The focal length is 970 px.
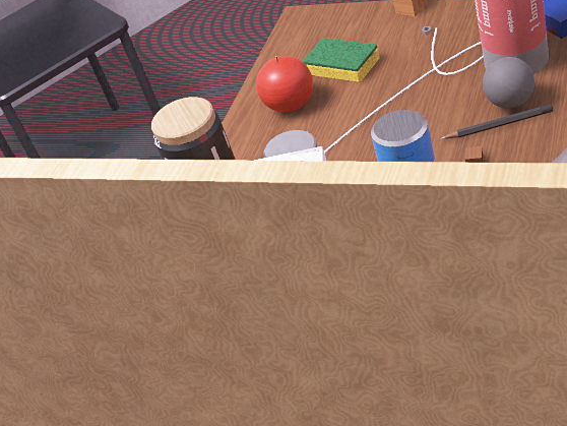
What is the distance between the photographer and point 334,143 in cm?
131.7

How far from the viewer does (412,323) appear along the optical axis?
648mm

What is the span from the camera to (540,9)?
1.271 m

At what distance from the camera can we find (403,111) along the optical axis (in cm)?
113.2

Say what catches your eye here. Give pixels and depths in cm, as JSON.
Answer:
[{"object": "sponge", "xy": [341, 59], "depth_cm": 142.1}, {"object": "block", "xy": [474, 155], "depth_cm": 121.0}, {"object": "box", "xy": [565, 9], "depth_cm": 136.1}]

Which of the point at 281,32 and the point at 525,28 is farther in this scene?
the point at 281,32

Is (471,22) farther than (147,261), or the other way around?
(471,22)

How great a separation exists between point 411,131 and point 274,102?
1.031 feet

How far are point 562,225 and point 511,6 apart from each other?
767 millimetres

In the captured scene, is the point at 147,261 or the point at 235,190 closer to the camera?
the point at 235,190

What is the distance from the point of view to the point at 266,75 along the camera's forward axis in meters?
1.362

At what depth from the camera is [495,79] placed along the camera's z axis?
1.241 m

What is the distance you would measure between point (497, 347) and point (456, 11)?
94.2 cm

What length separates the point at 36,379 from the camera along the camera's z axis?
0.870m

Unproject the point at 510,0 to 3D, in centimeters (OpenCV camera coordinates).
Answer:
(29.1, -27.2, 124.2)

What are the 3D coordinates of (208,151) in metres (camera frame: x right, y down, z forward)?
(-0.091, -0.075, 1.191)

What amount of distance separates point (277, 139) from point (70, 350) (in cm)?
45.1

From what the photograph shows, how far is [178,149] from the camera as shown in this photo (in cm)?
118.0
